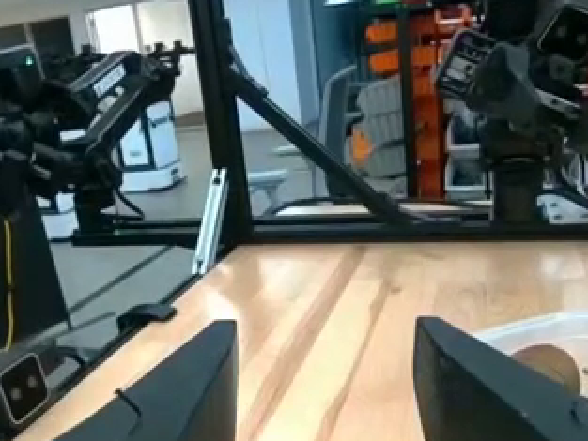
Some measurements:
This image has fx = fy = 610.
What's the depth of the spot at pixel (526, 241) in this frame?
A) 0.47m
B) 0.19m
C) 0.30m
D) 0.72m
-> D
need distance the spot at pixel (23, 21) to the spot at pixel (451, 152)
A) 7.46m
B) 3.93m
-> B
Is the spot at pixel (557, 32) located more distant from the camera compared to the spot at pixel (23, 237)?
A) No
B) Yes
-> A
Does the spot at pixel (451, 152) sit beyond the 1m mark from the camera?
A) Yes
B) No
-> A
nearer the camera? the spot at pixel (408, 276) or the spot at pixel (23, 21)
A) the spot at pixel (408, 276)
B) the spot at pixel (23, 21)
-> A
